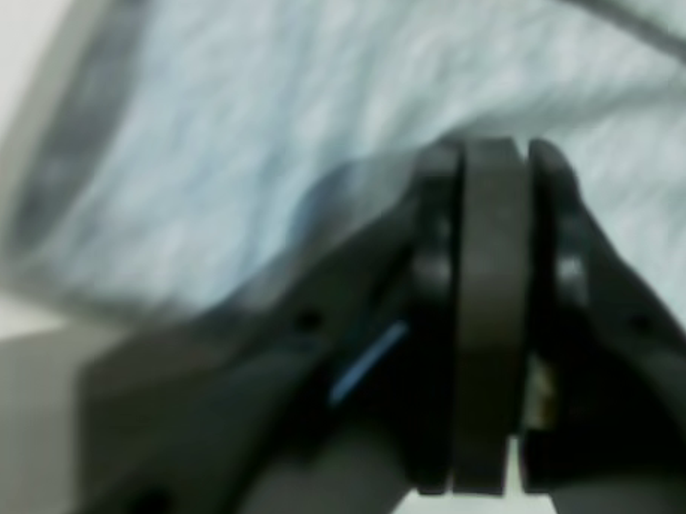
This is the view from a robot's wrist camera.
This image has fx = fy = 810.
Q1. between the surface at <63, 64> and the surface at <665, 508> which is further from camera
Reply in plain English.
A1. The surface at <63, 64>, I'd say.

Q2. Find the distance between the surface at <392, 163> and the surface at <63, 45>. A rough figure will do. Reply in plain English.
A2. Straight line: 4 centimetres.

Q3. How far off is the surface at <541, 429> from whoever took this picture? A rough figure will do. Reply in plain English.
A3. Close to 10 centimetres.

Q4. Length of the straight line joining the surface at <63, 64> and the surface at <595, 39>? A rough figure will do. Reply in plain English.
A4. roughly 7 centimetres

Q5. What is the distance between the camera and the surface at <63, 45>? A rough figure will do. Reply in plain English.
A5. I'd estimate 10 centimetres.

